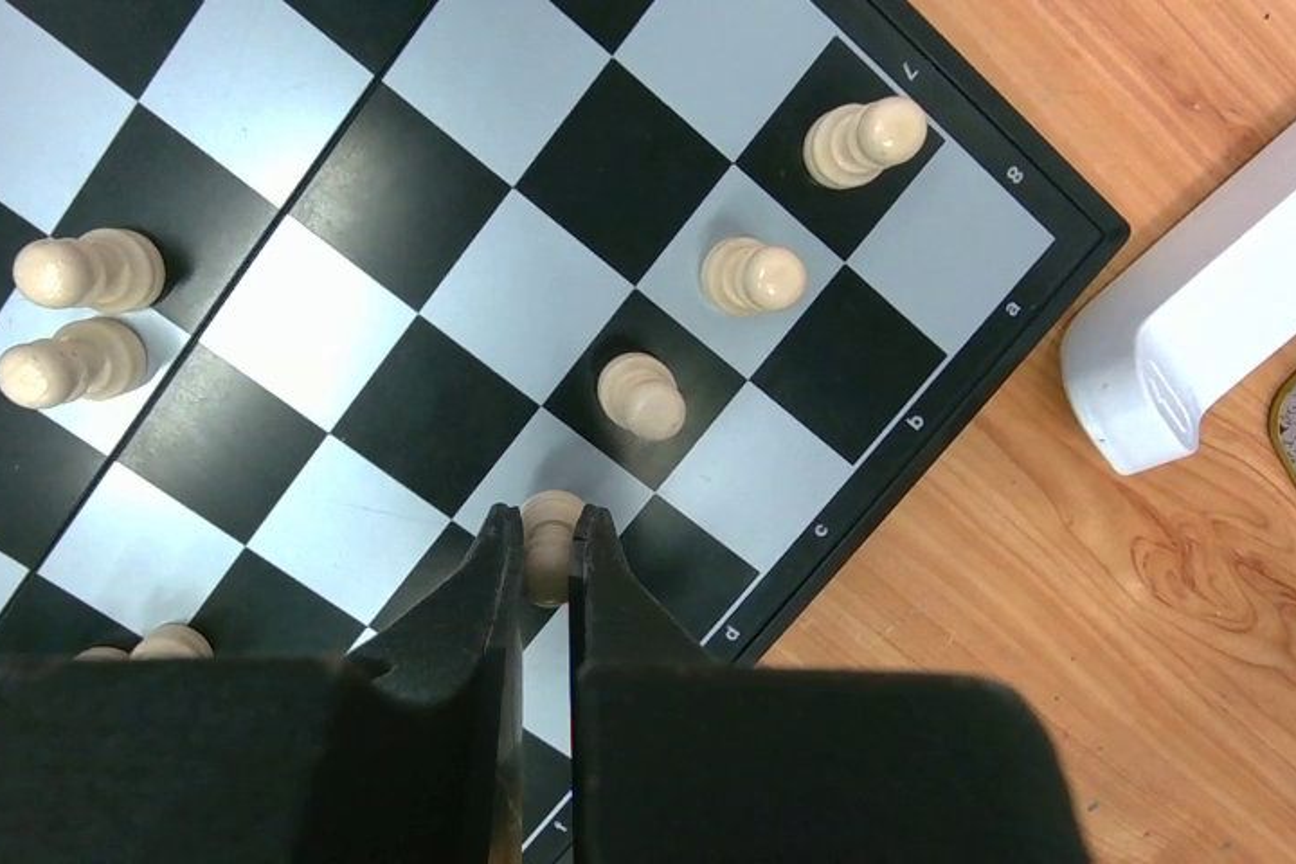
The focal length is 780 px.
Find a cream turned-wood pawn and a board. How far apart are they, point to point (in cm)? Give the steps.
Cream turned-wood pawn: at (99, 270), depth ~ 13.3 cm
Board: at (434, 184), depth ~ 15.3 cm
Gap in the image plane ~ 5.8 cm
Depth gap = 15.3 - 13.3 = 2.0 cm
Total distance = sqrt(gap in the image plane**2 + depth gap**2) = sqrt(5.8**2 + 2.0**2) = 6.1 cm
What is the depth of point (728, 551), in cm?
17.5
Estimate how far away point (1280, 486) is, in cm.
20.0
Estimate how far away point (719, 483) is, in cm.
17.1
